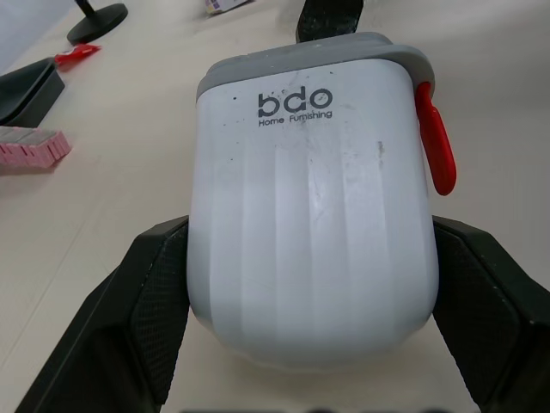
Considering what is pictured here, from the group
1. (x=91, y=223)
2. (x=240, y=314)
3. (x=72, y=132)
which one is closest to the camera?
(x=240, y=314)

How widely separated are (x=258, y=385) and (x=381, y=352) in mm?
63

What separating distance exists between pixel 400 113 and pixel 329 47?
0.088ft

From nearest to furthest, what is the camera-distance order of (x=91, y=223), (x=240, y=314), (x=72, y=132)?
(x=240, y=314) < (x=91, y=223) < (x=72, y=132)

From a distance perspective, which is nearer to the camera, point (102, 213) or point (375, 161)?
point (375, 161)

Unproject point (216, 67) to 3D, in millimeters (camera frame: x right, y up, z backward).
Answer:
(-18, 42, -101)

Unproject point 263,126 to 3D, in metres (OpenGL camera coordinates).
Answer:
(-0.003, 0.021, -0.088)

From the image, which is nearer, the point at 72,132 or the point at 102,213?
the point at 102,213

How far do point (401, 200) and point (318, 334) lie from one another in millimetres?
34

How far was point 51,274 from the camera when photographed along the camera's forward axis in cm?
20.1

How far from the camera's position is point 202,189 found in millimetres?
87

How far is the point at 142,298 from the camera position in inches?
2.50

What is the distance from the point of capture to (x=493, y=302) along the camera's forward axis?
0.06m

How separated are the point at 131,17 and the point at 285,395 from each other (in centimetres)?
53.0

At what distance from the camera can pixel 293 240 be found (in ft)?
0.25

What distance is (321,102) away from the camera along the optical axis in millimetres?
86

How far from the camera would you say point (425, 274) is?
0.236 feet

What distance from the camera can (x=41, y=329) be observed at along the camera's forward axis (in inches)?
6.99

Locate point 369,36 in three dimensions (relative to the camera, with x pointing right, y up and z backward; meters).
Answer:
(0.026, 0.047, -0.093)

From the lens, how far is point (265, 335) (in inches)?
2.83

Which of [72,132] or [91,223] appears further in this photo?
[72,132]

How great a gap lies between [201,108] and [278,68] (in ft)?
0.08

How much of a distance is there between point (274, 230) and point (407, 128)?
0.04 metres
